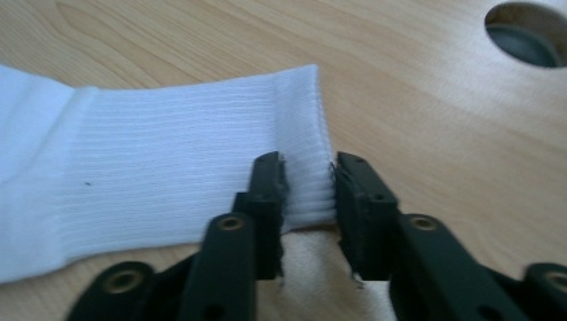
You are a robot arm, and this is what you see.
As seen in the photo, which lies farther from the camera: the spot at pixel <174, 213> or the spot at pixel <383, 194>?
the spot at pixel <174, 213>
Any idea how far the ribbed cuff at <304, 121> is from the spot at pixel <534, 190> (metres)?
0.098 m
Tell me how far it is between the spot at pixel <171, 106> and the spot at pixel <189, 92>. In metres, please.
0.010 m
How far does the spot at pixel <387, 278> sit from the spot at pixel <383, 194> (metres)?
0.022 m
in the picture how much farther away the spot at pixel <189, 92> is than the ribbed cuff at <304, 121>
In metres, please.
0.030 m
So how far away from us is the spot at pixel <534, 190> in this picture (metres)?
0.116 m
